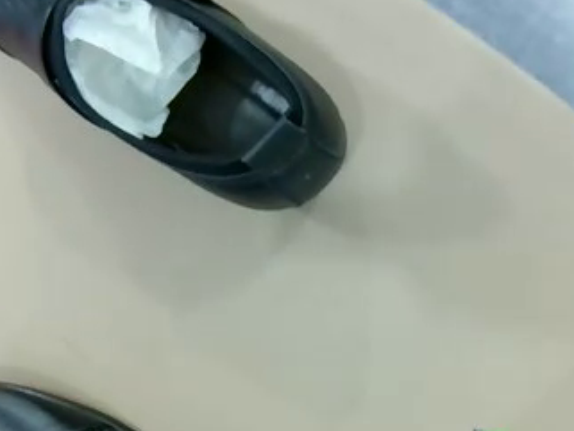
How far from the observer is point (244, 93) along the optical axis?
1.021 ft

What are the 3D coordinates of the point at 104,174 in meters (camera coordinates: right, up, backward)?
(-0.103, 0.024, -0.359)

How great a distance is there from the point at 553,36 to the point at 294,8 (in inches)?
38.36

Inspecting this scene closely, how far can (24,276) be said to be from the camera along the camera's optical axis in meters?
0.370

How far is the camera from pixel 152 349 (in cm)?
35.7

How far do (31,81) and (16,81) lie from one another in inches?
0.42

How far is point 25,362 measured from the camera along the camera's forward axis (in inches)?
14.63

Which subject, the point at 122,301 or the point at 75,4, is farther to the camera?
the point at 122,301

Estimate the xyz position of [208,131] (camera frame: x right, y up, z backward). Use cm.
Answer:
(-3.9, 4.2, -31.9)

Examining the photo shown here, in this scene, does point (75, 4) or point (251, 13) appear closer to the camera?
point (75, 4)

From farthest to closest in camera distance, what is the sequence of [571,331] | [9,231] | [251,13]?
[9,231]
[251,13]
[571,331]

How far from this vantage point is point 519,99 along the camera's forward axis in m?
0.320

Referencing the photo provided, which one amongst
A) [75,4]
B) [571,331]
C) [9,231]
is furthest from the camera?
[9,231]

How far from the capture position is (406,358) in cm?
33.3

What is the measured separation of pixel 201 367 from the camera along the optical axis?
0.352 metres

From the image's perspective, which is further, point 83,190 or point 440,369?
point 83,190

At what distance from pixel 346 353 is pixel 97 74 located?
18.9 centimetres

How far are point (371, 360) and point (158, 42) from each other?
193 millimetres

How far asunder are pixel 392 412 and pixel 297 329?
68 mm

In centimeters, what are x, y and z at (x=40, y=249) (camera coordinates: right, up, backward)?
(-14.7, -1.9, -36.7)

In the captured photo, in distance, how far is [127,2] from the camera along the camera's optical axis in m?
0.266

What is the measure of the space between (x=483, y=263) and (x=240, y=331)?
135 mm

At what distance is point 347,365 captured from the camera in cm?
33.9
